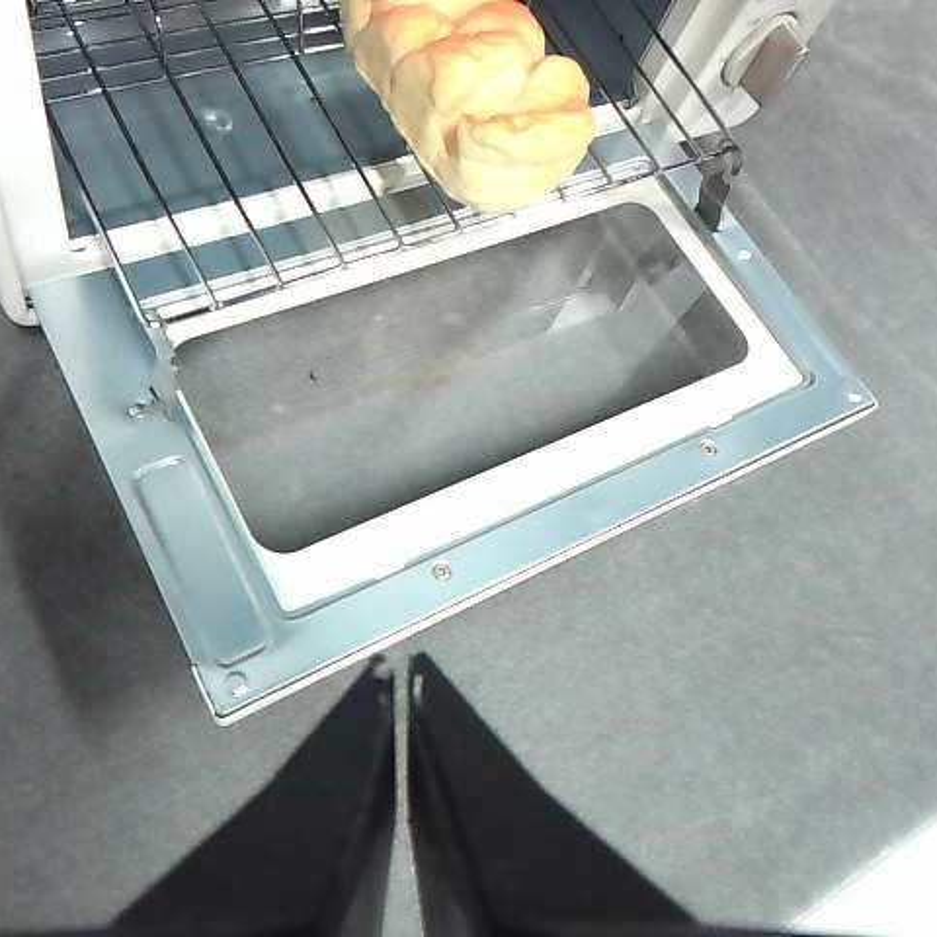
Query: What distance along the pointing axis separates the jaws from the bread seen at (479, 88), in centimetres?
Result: 20.1
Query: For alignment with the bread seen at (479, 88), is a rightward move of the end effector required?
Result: Yep.
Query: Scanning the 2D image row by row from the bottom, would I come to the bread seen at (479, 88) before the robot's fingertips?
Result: Nope.
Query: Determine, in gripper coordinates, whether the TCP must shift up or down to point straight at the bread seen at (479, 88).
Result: up
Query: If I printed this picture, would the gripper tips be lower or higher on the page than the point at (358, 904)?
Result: Higher.
